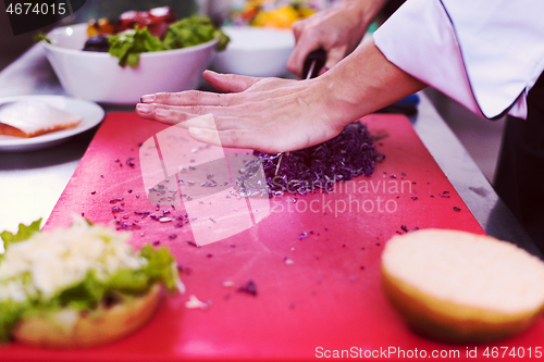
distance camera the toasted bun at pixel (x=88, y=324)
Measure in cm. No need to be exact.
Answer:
42 cm
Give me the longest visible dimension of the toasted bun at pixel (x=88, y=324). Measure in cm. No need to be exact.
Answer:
10 cm
